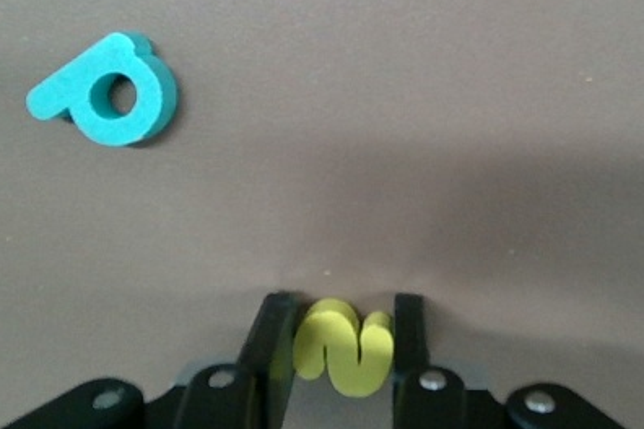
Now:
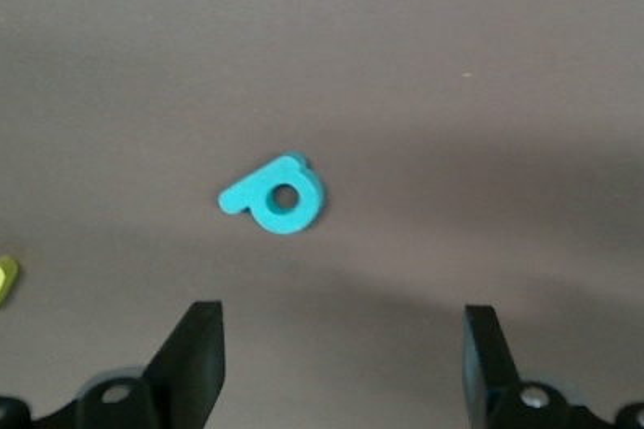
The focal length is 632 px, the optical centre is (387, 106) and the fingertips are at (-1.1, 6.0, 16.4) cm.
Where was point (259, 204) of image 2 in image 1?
[80, 104]
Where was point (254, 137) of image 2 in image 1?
[79, 9]
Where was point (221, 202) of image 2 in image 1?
[30, 102]
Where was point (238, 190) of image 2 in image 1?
[52, 86]
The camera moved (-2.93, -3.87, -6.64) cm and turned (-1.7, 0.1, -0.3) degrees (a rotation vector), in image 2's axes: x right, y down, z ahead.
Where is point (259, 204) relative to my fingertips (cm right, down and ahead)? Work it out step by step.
Match in image 1: (80, 104)
Lens distortion: small
Without the rotation = (80, 104) rotated by (1.7, -0.1, 0.3) degrees = (79, 84)
Disparity in x = 79 - 259 = -180 px
Pixels from centre = 79 - 387 = -308 px
Depth = (focal length * move right - pixels from centre * move ahead) / disparity = (632 * (-2.93) - (-308) * (-6.64)) / (-180) = (-1851.76 - 2045.12) / (-180) = -3896.88 / (-180) = 21.6 cm
Right of the camera = (x - centre x) * depth / focal length = (259 - 387) * 21.6 / 632 = -4.4 cm
Down from the camera = (y - centre y) * depth / focal length = (204 - 106) * 21.6 / 632 = 3.3 cm
Offset = (right, down, depth) - fingertips = (-4.4, 3.3, 21.6) - (-1.1, 6.0, 16.4) = (-3.3, -2.7, 5.2) cm
Between the fingers? no
